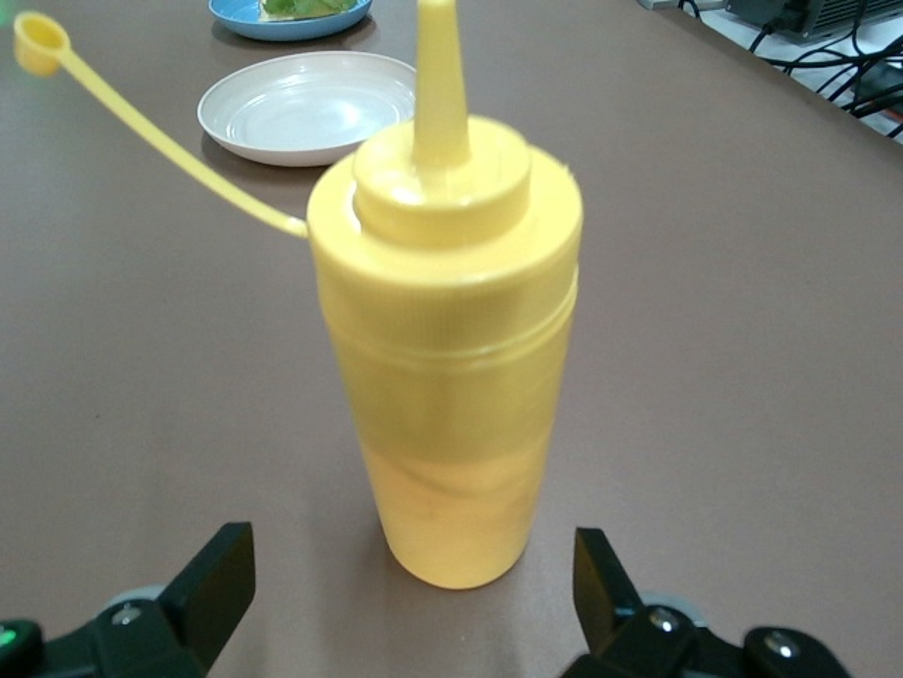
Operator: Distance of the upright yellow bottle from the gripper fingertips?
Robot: 7.7 cm
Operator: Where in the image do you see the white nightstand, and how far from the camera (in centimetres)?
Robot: This image doesn't seem to have a white nightstand in it.
